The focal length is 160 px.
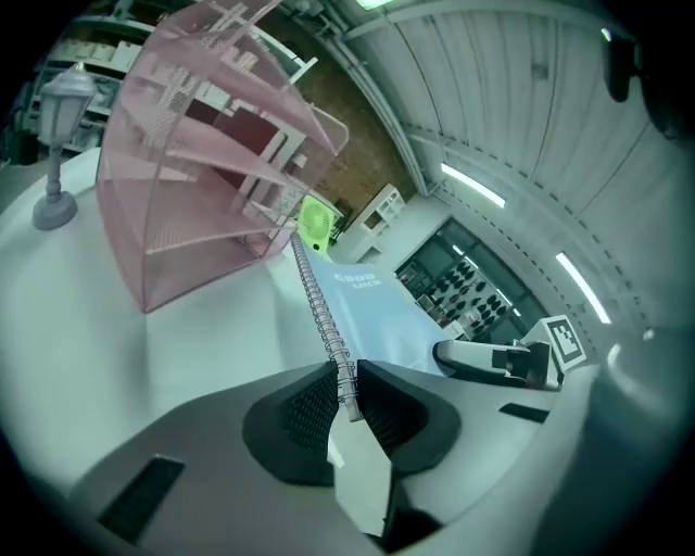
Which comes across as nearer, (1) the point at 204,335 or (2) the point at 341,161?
(1) the point at 204,335

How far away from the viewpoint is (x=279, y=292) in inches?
10.92

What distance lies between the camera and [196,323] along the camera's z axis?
0.148 m

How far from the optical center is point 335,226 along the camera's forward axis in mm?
3524

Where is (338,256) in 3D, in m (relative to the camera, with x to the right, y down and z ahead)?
(-0.147, -0.526, 3.502)

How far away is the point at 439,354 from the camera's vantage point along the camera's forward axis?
0.153m

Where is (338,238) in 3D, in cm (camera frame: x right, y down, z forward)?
(-16.3, -102.2, 383.0)

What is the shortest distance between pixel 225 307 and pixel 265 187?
0.272 m

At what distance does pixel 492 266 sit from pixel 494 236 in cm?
68.8

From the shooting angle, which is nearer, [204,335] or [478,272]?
[204,335]

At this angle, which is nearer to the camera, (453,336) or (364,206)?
(453,336)

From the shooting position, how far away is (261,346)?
0.598ft

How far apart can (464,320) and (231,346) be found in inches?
143.13

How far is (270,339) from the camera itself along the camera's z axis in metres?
0.200

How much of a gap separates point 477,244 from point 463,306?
4.934 feet

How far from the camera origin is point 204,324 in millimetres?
155

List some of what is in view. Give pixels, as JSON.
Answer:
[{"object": "wire spiral", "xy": [325, 325]}, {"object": "pink organizer", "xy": [200, 163]}]

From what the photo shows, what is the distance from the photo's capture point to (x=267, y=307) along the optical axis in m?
0.234
